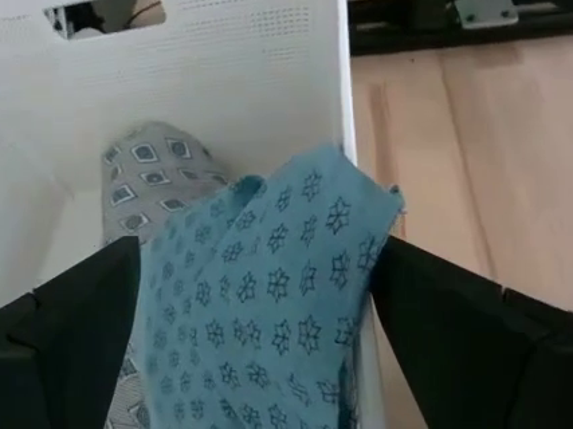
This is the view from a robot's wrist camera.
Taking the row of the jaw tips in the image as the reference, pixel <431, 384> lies below it.
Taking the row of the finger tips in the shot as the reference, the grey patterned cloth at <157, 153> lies above it.
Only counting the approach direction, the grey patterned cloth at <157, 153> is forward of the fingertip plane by 0.216 metres.
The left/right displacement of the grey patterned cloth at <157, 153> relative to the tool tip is 0.060 metres left.
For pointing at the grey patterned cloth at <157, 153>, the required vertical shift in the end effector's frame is down.
